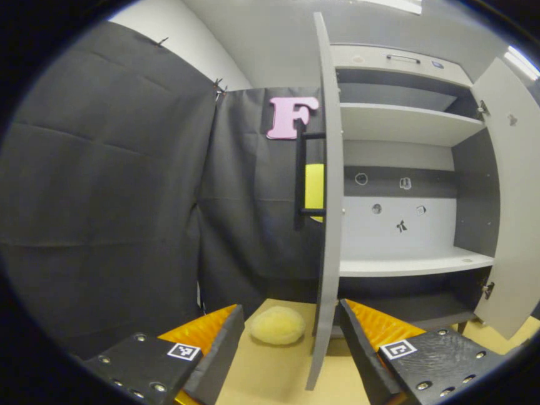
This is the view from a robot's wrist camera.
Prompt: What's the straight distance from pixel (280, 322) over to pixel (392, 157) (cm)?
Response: 74.4

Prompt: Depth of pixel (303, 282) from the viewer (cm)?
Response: 86.6

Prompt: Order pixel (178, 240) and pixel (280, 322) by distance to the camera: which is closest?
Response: pixel (280, 322)

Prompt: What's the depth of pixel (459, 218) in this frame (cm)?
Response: 49.1

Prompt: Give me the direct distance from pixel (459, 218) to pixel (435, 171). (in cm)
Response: 22.9

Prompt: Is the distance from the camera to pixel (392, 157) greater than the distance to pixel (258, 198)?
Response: no

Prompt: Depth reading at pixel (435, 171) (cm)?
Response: 56.2

